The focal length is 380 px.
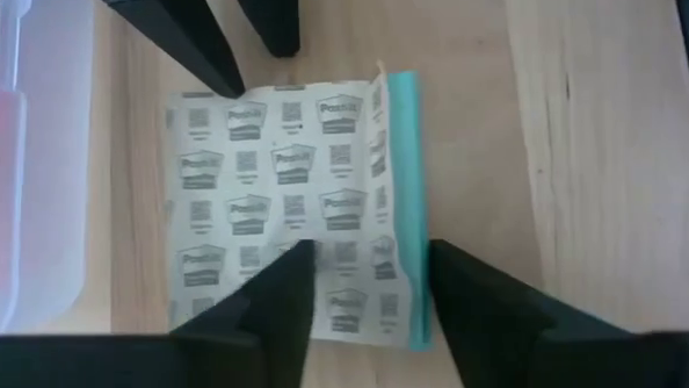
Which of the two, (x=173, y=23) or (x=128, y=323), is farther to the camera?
(x=128, y=323)

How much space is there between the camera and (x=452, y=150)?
0.107 m

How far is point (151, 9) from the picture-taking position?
0.084 meters

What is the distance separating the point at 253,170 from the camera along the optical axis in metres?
0.119

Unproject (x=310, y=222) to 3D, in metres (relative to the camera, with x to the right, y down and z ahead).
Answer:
(-0.010, 0.009, 0.114)

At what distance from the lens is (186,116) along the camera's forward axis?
12.6 cm

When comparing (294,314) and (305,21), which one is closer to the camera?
(294,314)

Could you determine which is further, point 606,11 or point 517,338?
point 606,11

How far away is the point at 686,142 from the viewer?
96mm

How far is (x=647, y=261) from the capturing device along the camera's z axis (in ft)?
0.313

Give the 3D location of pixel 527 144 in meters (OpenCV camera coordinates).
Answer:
(0.050, -0.014, 0.103)

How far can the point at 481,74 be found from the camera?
10.7cm

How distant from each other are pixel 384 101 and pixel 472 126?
0.026 meters

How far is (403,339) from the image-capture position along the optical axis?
104 mm

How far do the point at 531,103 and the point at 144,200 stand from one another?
0.126m

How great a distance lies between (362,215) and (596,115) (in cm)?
6.9

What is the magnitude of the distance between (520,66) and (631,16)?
0.099 ft

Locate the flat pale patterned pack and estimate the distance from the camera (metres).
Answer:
(291, 201), 0.116 metres
